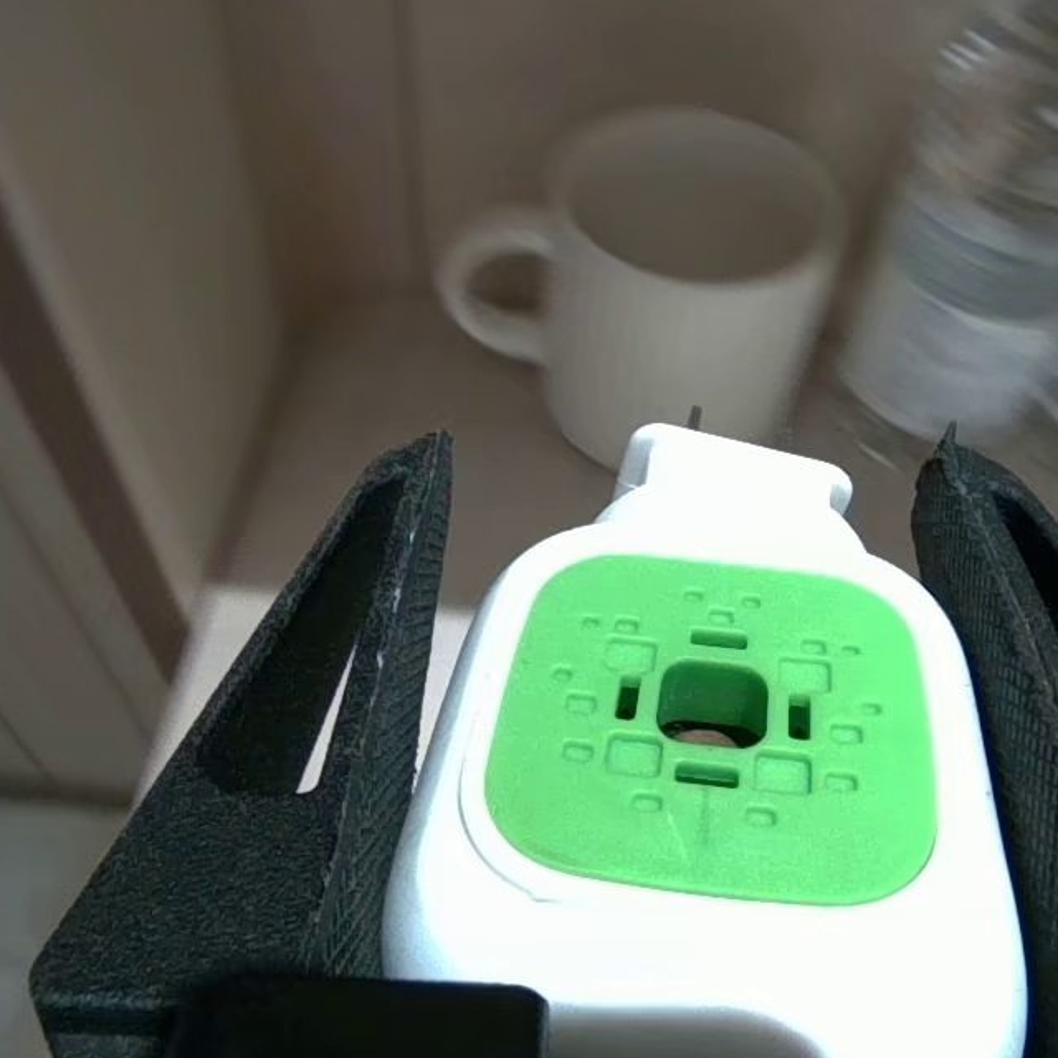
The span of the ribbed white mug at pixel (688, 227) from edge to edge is 12.4 centimeters.
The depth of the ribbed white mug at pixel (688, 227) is 36.8 centimeters.
